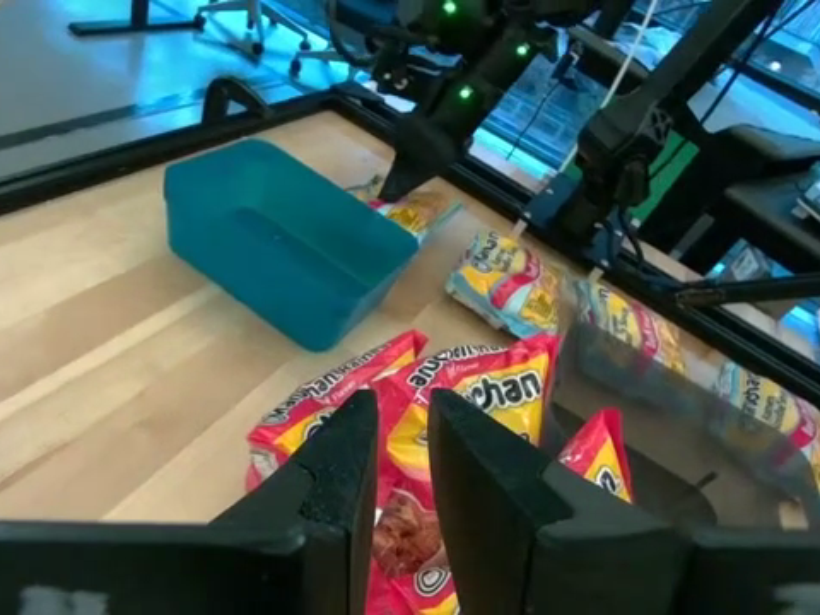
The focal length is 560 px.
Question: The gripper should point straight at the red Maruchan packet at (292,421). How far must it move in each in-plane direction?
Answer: 3.6 cm left / 7.9 cm down

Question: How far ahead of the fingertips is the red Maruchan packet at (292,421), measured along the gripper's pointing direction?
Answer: ~12.7 cm

